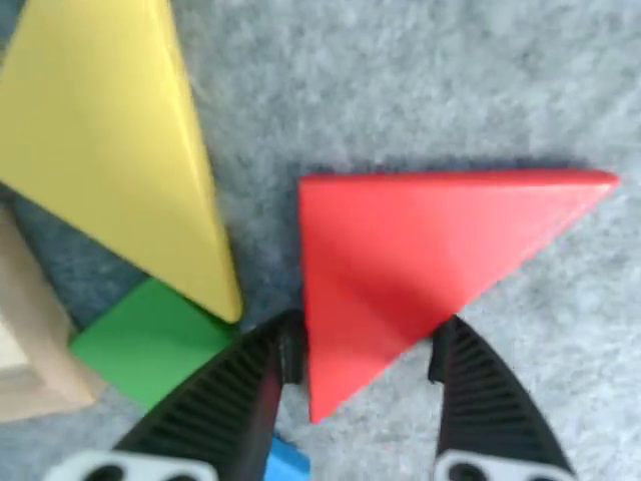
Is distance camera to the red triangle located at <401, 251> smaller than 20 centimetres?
Yep.
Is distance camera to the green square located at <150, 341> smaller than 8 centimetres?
Nope.
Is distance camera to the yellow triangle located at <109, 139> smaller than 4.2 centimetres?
Nope.
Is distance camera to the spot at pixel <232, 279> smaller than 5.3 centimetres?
Nope.
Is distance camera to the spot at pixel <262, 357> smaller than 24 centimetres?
Yep.
